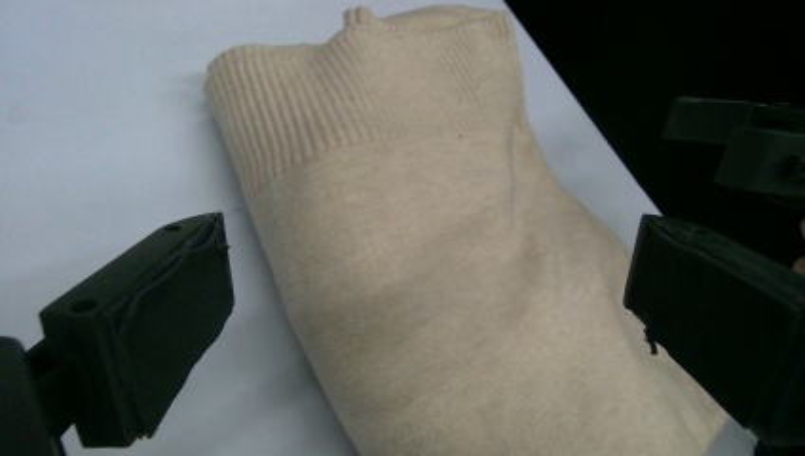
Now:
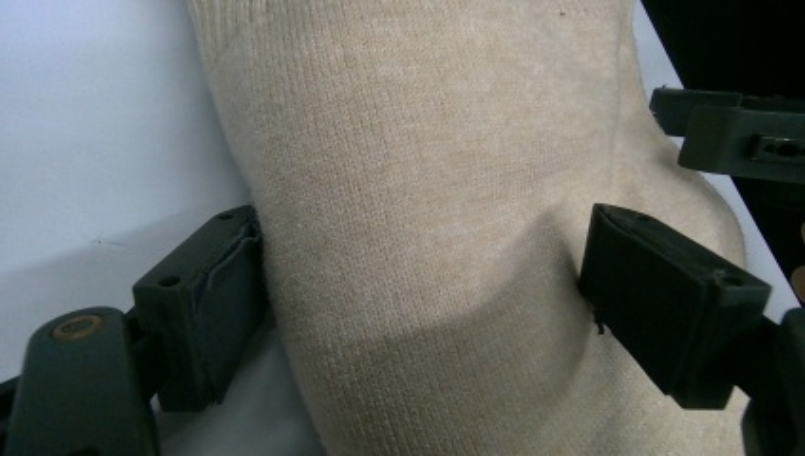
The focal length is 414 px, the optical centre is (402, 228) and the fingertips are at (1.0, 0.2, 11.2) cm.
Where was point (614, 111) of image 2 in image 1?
[506, 189]
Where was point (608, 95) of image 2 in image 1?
[500, 180]
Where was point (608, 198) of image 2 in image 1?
[511, 245]
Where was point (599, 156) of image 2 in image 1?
[494, 221]
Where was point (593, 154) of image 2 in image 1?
[488, 221]
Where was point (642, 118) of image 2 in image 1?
[548, 182]
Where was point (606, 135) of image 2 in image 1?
[499, 207]
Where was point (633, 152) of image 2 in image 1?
[536, 210]
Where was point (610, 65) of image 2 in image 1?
[501, 159]
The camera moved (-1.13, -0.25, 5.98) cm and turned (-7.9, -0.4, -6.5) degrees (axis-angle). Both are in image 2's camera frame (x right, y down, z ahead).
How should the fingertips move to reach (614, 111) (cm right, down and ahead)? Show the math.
Match in image 1: (506, 189)
Lens distortion: small
Without the rotation = (506, 189) rotated by (7.9, 0.4, 6.5) degrees = (518, 143)
Disparity in x = 518 - 614 = -96 px
Pixels from centre = 518 - 402 = 116 px
Depth = (focal length * move right - pixels from centre * move ahead) / disparity = (414 * (-1.13) - 116 * 5.98) / (-96) = (-467.82 - 693.68) / (-96) = -1161.5 / (-96) = 12.1 cm
Right of the camera = (x - centre x) * depth / focal length = (614 - 402) * 12.1 / 414 = 6.2 cm
Down from the camera = (y - centre y) * depth / focal length = (111 - 228) * 12.1 / 414 = -3.4 cm
From the fingertips = (right, down, depth) - fingertips = (6.2, -3.4, 12.1) - (1.0, 0.2, 11.2) = (5.2, -3.6, 0.9) cm
Would closing now pinch that exact spot? no
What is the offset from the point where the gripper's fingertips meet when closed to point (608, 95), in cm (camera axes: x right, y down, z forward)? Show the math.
Match in image 1: (500, 180)
Lens distortion: small
Without the rotation = (500, 180) rotated by (7.9, 0.4, 6.5) degrees = (514, 133)
Disparity in x = 514 - 608 = -94 px
Pixels from centre = 514 - 402 = 112 px
Depth = (focal length * move right - pixels from centre * move ahead) / disparity = (414 * (-1.13) - 112 * 5.98) / (-94) = (-467.82 - 669.76) / (-94) = -1137.58 / (-94) = 12.1 cm
Right of the camera = (x - centre x) * depth / focal length = (608 - 402) * 12.1 / 414 = 6.0 cm
Down from the camera = (y - centre y) * depth / focal length = (95 - 228) * 12.1 / 414 = -3.9 cm
From the fingertips = (right, down, depth) - fingertips = (6.0, -3.9, 12.1) - (1.0, 0.2, 11.2) = (5.0, -4.1, 0.9) cm
Would closing now pinch that exact spot? no
